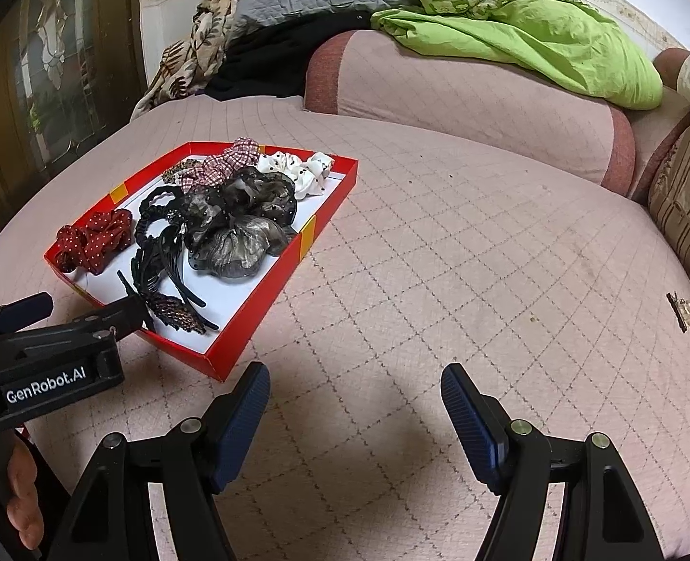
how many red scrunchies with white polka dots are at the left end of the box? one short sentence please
there's one red polka dot scrunchie there.
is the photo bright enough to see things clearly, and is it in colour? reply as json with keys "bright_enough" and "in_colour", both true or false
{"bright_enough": true, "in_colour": true}
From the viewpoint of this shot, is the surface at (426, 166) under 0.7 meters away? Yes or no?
yes
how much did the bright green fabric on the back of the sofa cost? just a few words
can't tell from the photo
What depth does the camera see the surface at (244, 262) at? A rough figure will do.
0.19 meters
